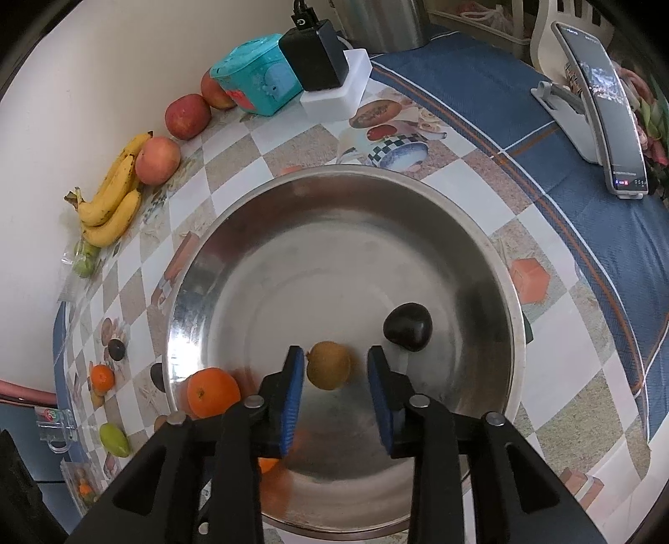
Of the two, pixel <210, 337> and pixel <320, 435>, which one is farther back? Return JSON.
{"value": "pixel <210, 337>"}

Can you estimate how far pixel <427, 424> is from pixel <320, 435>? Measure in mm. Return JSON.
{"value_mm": 108}

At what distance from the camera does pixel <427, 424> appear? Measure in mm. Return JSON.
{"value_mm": 62}

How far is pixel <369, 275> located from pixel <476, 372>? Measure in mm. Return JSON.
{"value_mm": 88}

